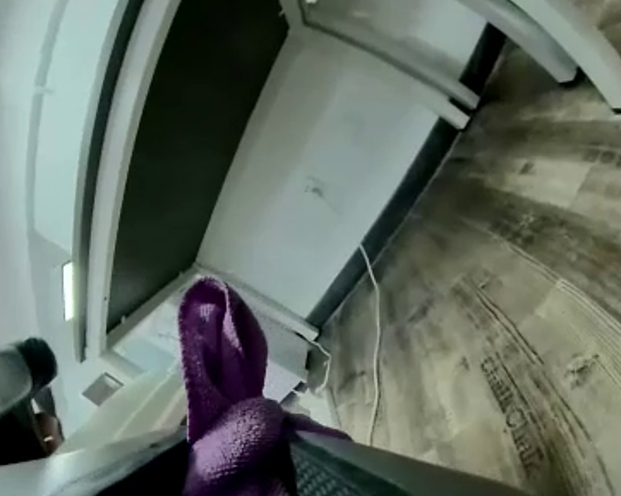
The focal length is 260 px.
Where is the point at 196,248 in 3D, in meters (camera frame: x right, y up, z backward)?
(-0.521, 0.014, -1.134)

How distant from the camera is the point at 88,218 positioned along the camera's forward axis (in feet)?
1.257

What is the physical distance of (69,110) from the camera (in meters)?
1.045

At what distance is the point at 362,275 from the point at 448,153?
608 millimetres

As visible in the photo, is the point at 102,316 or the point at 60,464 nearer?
the point at 60,464

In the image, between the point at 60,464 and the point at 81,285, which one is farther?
the point at 81,285

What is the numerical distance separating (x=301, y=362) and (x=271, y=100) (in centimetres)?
111.6

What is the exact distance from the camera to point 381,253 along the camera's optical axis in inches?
45.43

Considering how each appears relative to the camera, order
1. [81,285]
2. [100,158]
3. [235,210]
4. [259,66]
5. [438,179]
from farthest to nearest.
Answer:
[235,210] → [438,179] → [259,66] → [81,285] → [100,158]

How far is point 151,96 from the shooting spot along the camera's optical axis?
41.4 cm

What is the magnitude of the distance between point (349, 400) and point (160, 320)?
852mm

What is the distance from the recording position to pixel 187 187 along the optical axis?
0.758 metres

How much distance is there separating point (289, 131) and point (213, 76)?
490 millimetres

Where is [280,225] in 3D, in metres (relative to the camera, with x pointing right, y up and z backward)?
(-0.129, 0.100, -1.166)

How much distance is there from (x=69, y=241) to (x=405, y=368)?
2.004 meters

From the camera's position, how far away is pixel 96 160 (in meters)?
0.353

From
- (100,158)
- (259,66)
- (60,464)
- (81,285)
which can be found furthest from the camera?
(259,66)

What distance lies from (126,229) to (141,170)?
14.6 centimetres

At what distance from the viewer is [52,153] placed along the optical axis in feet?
3.660

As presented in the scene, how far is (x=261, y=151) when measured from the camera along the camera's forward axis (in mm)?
1075

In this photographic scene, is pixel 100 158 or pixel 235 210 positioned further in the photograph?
pixel 235 210

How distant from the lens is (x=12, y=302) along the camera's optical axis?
1.467 meters

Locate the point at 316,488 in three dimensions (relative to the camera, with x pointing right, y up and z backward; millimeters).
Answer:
(7, -76, -64)
